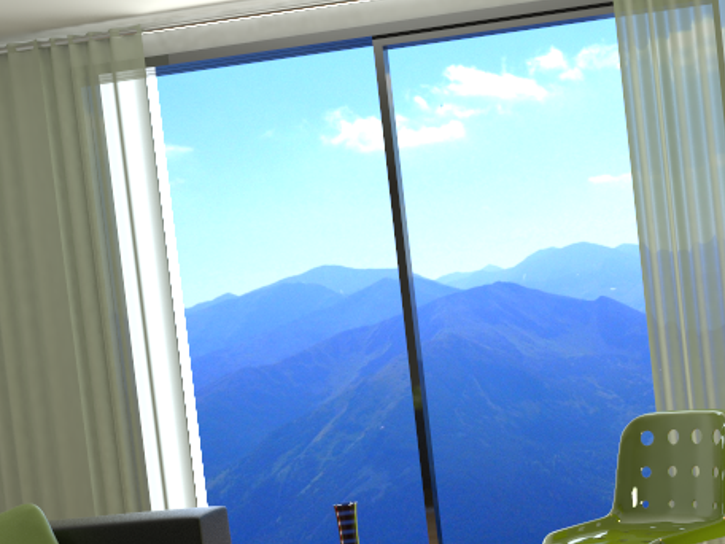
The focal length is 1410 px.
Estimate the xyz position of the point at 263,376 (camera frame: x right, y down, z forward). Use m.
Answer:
(-0.87, 0.92, 12.50)

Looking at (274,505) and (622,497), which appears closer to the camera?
(622,497)

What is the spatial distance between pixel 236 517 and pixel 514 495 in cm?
246

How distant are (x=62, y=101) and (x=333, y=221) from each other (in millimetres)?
6094

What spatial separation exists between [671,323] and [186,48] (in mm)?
2551

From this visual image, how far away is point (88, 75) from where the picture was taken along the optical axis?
6.69m

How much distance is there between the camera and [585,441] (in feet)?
40.4

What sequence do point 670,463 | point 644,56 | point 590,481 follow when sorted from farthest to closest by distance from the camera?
1. point 590,481
2. point 644,56
3. point 670,463

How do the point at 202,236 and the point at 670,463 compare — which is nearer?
the point at 670,463

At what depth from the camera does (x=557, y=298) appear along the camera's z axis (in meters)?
12.4

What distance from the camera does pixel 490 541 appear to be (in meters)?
12.5

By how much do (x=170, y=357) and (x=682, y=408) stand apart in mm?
2325

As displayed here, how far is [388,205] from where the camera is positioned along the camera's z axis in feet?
41.5

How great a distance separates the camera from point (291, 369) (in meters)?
12.5

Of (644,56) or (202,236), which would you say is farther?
(202,236)

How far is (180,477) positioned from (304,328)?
6093 mm

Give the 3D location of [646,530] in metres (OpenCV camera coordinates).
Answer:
(0.86, 0.78, 4.19)

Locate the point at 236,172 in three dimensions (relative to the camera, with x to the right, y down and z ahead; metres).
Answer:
(-1.09, -0.85, 12.58)

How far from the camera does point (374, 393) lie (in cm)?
1259

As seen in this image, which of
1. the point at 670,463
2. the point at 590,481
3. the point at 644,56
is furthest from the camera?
the point at 590,481

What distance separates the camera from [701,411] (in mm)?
4176

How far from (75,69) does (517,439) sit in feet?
22.3

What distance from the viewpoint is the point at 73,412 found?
6.65 metres
